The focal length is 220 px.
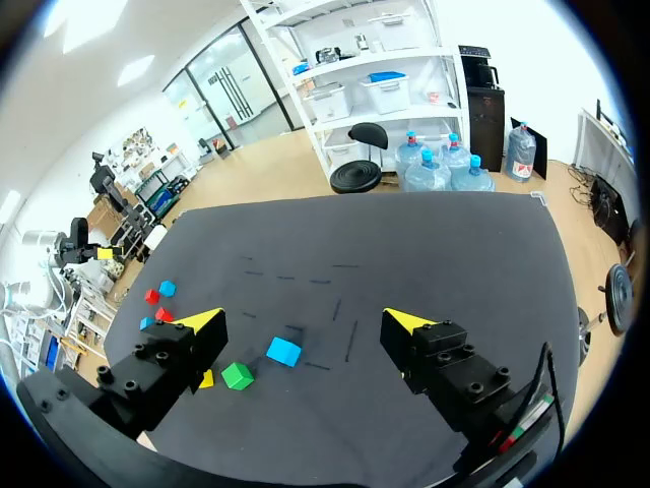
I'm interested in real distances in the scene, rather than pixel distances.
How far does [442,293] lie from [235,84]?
13.326 feet

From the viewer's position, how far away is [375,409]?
18.1cm

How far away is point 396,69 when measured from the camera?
45.27 inches

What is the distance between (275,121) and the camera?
3.26 meters

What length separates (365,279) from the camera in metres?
0.31

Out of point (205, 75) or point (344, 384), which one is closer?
point (344, 384)

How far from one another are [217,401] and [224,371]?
0.227 feet

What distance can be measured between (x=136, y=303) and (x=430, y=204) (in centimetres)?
88.7

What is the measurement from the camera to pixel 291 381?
0.789 ft

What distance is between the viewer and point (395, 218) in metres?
0.37

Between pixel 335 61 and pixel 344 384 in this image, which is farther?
pixel 335 61

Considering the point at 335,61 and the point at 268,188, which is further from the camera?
the point at 268,188

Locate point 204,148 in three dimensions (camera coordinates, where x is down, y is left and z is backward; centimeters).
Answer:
(-197.6, 239.4, -410.9)

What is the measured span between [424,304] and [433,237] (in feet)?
0.39

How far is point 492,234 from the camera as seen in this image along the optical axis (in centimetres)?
25.9

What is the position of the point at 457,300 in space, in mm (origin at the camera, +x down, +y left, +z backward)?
(84, -194, -228)

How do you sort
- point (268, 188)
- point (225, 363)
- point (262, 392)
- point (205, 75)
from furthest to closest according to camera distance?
1. point (205, 75)
2. point (268, 188)
3. point (225, 363)
4. point (262, 392)

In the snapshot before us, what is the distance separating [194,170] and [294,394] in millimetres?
4870

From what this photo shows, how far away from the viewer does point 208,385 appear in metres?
0.26

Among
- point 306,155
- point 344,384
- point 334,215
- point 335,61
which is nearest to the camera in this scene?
point 344,384

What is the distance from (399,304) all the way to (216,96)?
4.37m

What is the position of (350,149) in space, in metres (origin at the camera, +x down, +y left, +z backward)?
(-0.644, -0.291, -1.482)

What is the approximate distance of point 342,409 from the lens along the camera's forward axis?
0.19 meters
